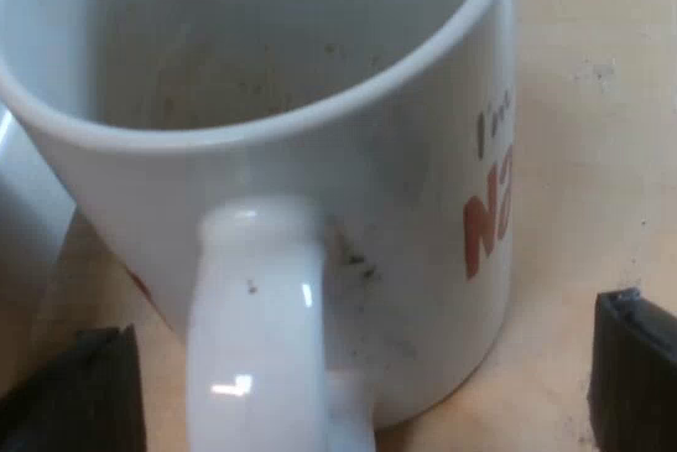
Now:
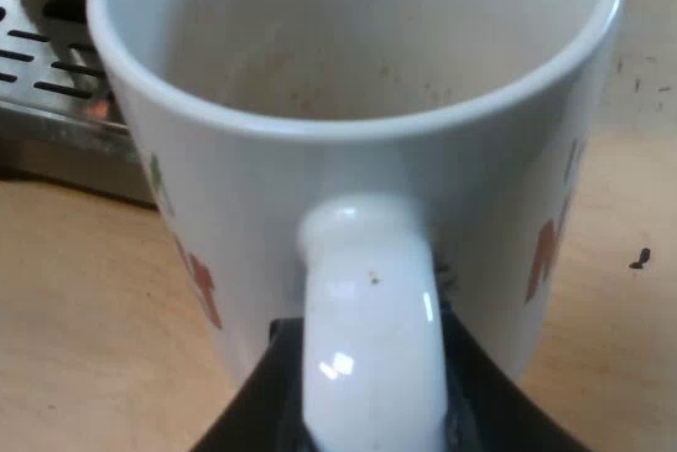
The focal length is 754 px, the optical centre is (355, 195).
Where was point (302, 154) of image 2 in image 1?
moved
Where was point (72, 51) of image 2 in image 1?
out of view
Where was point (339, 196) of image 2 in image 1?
moved
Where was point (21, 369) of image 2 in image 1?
out of view
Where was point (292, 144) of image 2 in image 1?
moved
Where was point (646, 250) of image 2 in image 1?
[483, 449]
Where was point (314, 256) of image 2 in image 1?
moved
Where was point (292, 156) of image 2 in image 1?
moved
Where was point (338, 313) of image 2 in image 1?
moved
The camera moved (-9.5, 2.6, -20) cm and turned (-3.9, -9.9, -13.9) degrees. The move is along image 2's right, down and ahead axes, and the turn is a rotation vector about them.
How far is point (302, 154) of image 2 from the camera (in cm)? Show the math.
Match in image 1: it moved, so can't triangulate
Estimated depth ~ 10.1 cm
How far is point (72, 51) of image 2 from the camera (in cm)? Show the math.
Match in image 1: out of view, so can't triangulate
Estimated depth ~ 41.1 cm
